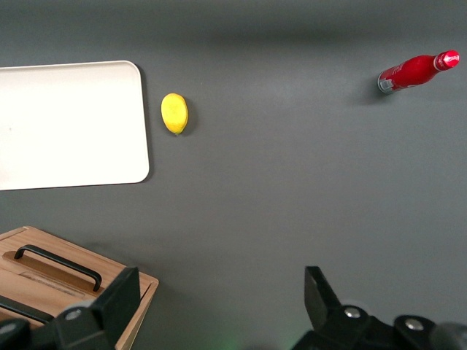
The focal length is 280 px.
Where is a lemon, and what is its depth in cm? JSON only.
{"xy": [174, 109], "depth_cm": 58.7}
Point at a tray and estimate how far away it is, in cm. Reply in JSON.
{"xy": [74, 127], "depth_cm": 62.6}
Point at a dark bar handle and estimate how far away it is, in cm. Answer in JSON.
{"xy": [20, 306], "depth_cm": 40.6}
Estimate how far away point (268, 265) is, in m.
0.681
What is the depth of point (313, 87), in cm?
62.6
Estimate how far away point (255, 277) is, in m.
0.684
